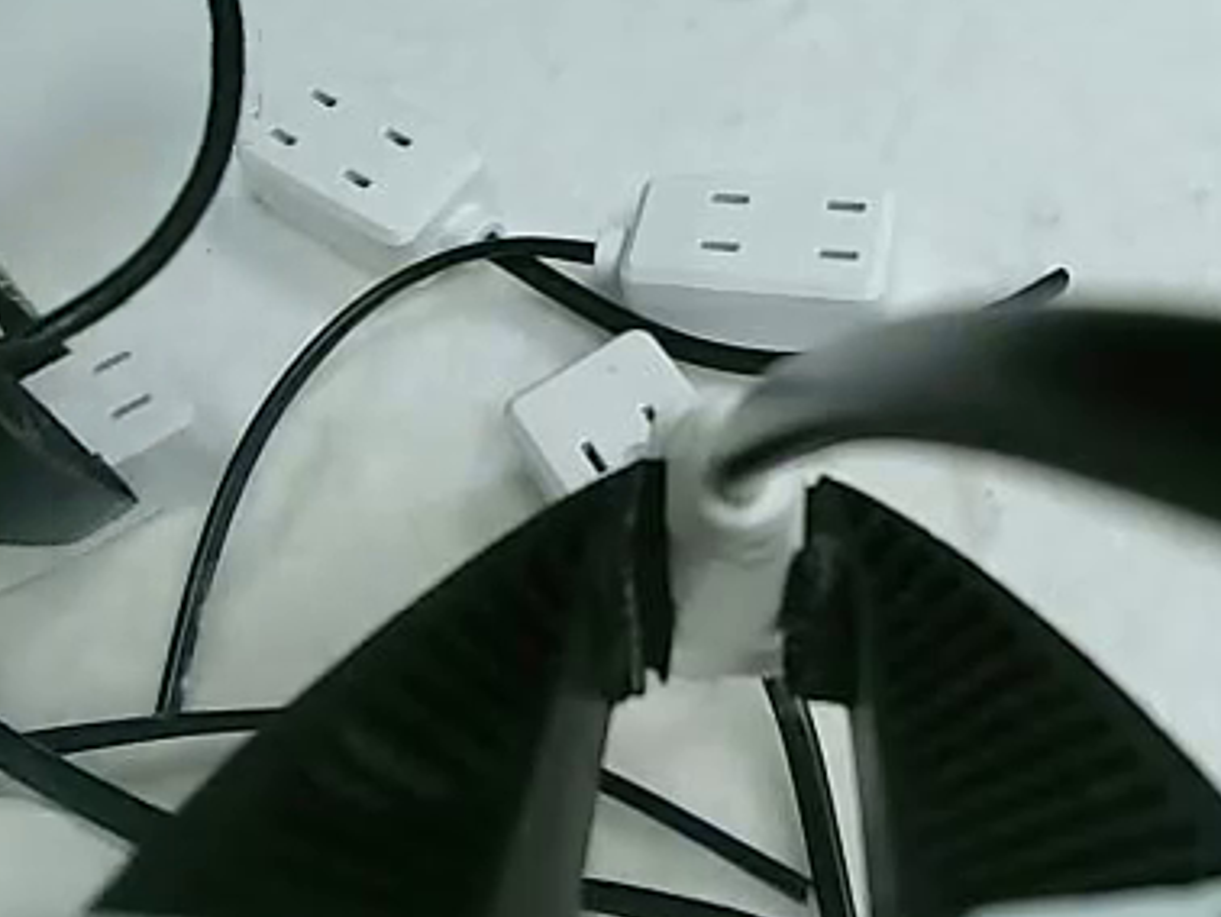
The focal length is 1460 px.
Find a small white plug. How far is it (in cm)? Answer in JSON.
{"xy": [592, 414], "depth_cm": 24.7}
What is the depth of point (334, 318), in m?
0.287
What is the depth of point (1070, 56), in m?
0.313
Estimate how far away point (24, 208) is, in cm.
32.6
